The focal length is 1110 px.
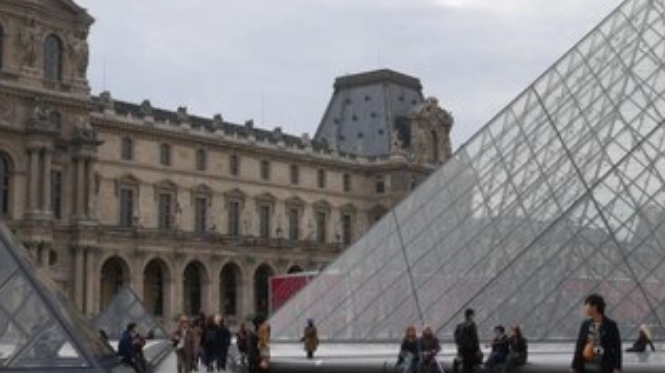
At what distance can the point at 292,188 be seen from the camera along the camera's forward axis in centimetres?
7124

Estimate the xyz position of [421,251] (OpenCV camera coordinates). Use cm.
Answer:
(172, 126, 2151)

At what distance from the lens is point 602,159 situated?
2004 cm

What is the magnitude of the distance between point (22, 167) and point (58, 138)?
258 centimetres

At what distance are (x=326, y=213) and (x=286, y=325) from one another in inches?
1988

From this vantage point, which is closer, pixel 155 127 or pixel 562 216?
pixel 562 216

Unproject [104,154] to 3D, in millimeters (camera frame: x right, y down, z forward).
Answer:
(-12256, -1707, 59614)

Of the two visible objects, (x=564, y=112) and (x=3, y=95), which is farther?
(x=3, y=95)

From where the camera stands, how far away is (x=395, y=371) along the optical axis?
18.6 m

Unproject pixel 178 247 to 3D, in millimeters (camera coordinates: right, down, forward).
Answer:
(-8574, 3399, 61886)

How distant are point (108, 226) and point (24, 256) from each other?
4028 centimetres

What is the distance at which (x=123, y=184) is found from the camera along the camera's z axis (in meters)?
60.5

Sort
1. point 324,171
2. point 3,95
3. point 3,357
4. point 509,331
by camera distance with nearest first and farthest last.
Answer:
1. point 3,357
2. point 509,331
3. point 3,95
4. point 324,171

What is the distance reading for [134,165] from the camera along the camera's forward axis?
6120 centimetres

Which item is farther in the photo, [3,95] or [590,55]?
[3,95]

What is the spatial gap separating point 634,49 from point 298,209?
165 feet

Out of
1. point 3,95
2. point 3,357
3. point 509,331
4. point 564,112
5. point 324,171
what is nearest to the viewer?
point 3,357

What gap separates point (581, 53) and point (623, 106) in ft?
9.16

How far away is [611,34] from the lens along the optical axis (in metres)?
23.4

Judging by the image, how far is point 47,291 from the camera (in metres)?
16.3

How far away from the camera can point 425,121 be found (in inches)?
3039

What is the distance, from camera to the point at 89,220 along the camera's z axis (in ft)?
177

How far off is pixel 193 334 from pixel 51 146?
111ft
